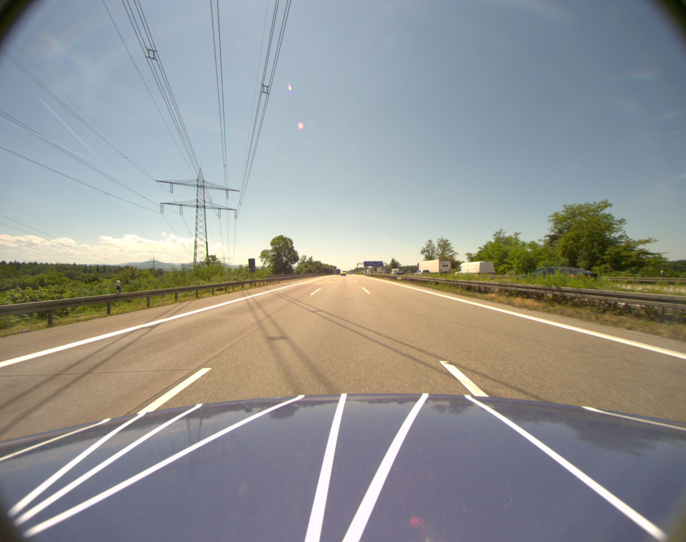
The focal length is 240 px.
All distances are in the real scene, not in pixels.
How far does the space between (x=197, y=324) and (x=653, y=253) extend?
42688 mm

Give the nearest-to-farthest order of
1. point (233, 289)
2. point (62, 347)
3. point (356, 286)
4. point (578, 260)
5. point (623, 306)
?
point (62, 347)
point (623, 306)
point (233, 289)
point (356, 286)
point (578, 260)

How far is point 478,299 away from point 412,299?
3.24 m

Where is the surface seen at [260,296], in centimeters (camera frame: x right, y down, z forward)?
(-571, 154, 1641)

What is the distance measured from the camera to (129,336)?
7004 millimetres

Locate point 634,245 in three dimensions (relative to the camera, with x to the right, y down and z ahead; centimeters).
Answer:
(3190, -312, 2648)

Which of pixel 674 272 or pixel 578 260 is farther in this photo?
pixel 578 260

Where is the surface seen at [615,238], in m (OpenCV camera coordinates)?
(32.04, -4.13, 28.49)

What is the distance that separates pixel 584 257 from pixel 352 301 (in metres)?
34.4

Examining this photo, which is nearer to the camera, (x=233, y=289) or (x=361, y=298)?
(x=361, y=298)

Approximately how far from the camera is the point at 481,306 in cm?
1031

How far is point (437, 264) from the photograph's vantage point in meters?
51.6

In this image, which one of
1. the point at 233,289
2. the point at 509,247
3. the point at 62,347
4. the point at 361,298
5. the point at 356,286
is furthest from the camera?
the point at 509,247

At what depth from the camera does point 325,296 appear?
15812mm

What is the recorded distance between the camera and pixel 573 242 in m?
31.5

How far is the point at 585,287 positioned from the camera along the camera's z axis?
7.77 m

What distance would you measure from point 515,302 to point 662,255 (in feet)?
103

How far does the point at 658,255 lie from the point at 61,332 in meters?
47.1

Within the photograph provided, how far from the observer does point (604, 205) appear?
3396 cm

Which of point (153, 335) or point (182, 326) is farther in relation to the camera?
point (182, 326)

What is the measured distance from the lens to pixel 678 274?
21932mm

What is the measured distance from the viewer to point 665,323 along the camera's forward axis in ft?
19.2

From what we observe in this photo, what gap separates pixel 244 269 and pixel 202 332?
31020 millimetres
